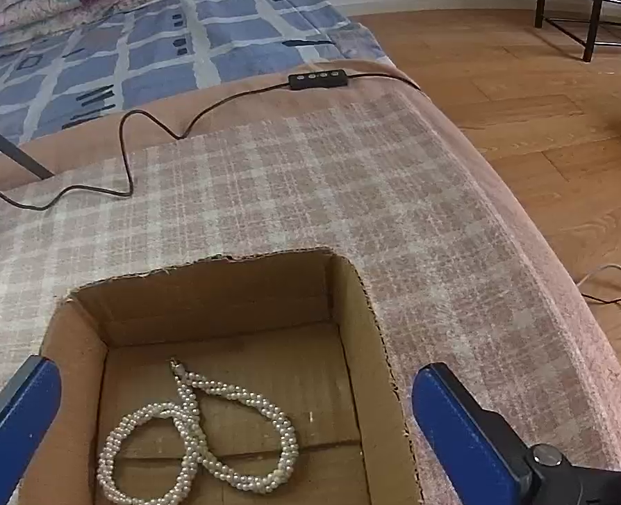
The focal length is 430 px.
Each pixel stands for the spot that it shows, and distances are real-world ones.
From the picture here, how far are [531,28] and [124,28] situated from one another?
1554mm

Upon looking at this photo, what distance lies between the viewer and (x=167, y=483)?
0.663 feet

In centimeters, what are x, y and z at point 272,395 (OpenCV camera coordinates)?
(-2.0, 8.2, 23.6)

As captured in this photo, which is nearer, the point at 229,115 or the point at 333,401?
the point at 333,401

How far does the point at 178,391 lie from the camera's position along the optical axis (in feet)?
0.78

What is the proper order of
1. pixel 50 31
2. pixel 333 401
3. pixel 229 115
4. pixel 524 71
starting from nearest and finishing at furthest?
pixel 333 401 < pixel 229 115 < pixel 50 31 < pixel 524 71

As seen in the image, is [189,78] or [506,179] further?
[506,179]

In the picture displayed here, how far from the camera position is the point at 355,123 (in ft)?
1.36

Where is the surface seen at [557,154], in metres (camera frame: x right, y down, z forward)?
(0.611, -0.223, 0.896)

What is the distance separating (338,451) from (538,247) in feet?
0.70

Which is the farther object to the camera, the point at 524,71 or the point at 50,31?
the point at 524,71

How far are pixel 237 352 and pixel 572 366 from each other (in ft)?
0.70

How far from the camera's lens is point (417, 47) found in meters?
1.29

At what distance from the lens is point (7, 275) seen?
311mm

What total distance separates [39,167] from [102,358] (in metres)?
0.27

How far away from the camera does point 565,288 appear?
0.28m

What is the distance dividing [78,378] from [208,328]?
0.281 feet

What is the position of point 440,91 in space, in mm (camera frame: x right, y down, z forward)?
(376, -436, 1094)

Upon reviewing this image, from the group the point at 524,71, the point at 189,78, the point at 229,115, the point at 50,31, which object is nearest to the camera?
the point at 229,115

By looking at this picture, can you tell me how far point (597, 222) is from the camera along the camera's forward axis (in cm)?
75.4

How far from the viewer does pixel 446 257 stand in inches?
11.69

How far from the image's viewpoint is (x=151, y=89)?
547 millimetres

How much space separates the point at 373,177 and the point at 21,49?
1.00m
